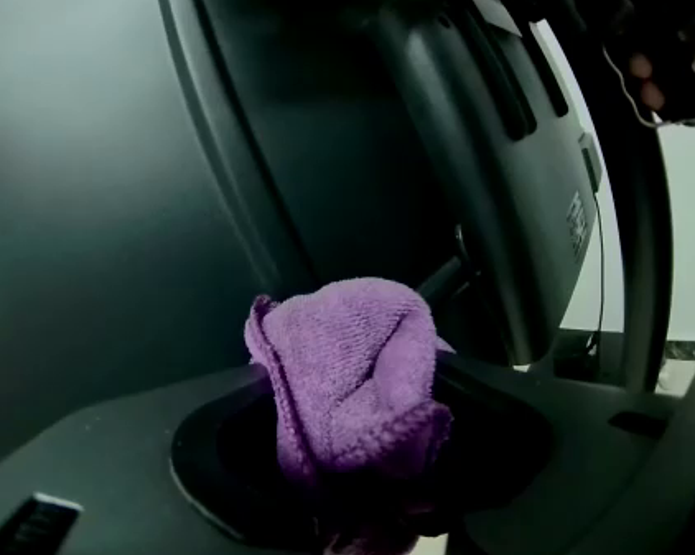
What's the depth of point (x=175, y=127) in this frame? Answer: 8.8 centimeters
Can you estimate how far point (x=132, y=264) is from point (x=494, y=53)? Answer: 27.4 centimeters
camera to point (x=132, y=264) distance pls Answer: 8.7 centimeters
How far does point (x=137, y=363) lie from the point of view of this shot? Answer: 8.9 centimeters
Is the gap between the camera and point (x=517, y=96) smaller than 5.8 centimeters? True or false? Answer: false
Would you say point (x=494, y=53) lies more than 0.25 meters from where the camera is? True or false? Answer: false
